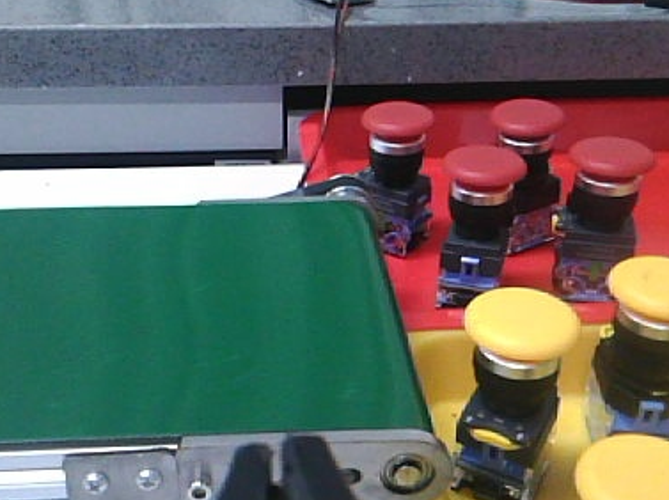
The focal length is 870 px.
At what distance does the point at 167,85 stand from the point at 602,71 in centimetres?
27.2

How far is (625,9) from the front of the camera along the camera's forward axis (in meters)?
0.56

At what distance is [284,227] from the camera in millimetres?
366

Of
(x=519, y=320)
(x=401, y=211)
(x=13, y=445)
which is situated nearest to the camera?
(x=13, y=445)

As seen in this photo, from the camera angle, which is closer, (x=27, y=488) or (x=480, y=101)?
(x=27, y=488)

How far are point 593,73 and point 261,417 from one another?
0.39 m

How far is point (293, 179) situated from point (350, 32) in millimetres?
98

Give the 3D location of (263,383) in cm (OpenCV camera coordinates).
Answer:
(-2.3, 4.3, 27.7)

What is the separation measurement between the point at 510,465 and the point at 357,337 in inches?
2.80

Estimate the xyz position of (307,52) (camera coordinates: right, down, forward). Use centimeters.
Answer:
(-1.7, -12.2, 54.2)

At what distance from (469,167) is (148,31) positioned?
0.23 m

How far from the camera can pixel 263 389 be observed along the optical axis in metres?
0.28

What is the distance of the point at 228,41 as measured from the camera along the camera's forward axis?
21.00 inches

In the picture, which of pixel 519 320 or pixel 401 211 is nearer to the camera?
pixel 519 320

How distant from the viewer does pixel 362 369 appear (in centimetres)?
28.5

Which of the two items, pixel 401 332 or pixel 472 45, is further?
pixel 472 45

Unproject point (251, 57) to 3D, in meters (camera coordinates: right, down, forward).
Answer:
(-0.052, -0.119, 0.540)

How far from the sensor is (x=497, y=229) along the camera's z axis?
1.357ft

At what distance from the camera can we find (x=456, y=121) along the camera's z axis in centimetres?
58.2

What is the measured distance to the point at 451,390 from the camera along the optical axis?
376 mm

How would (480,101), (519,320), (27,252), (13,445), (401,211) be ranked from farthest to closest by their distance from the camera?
(480,101), (401,211), (27,252), (519,320), (13,445)

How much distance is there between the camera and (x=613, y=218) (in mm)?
422

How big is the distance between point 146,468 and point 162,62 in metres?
0.34
